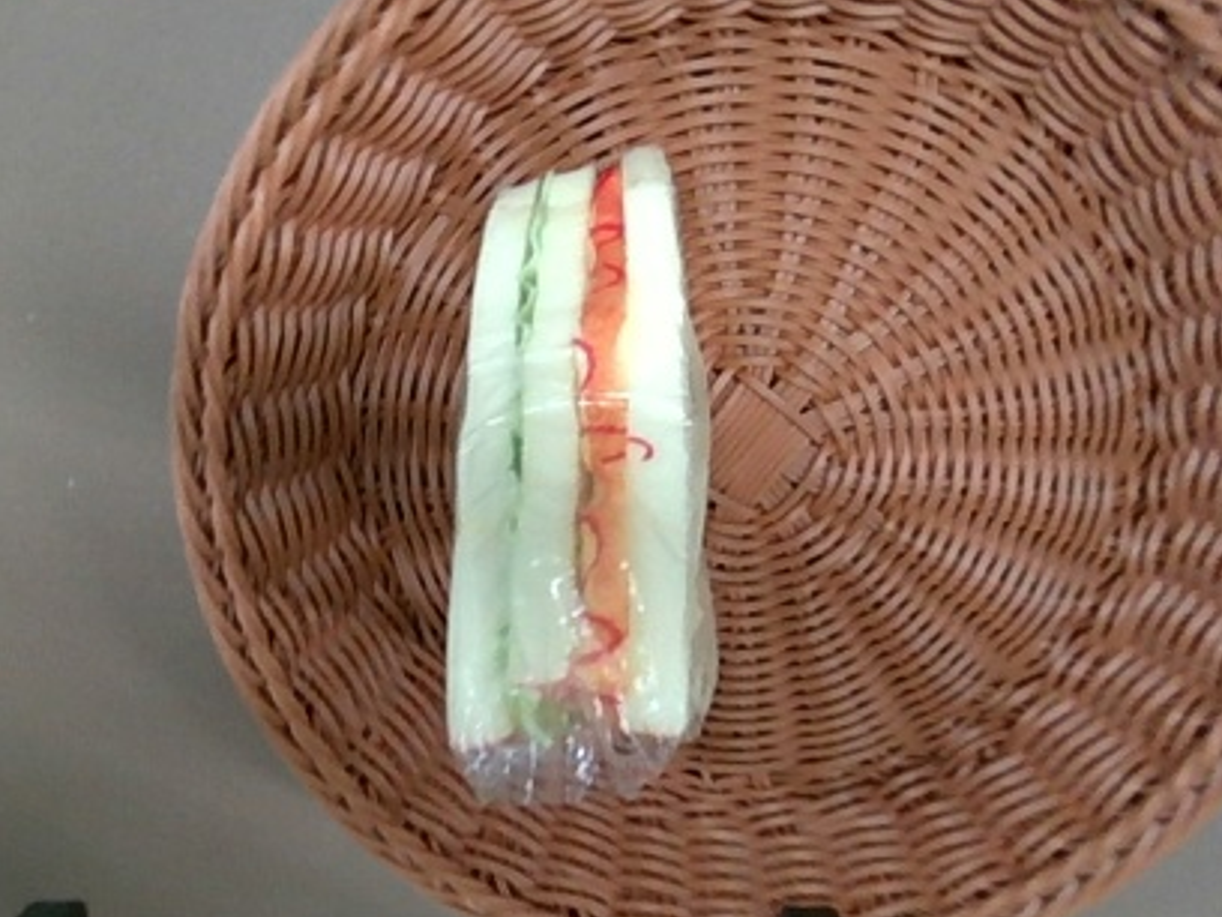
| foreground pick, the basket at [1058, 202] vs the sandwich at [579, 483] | sandwich |
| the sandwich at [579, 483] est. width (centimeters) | 5.4 |
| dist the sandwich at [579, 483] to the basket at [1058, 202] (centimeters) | 16.0 |
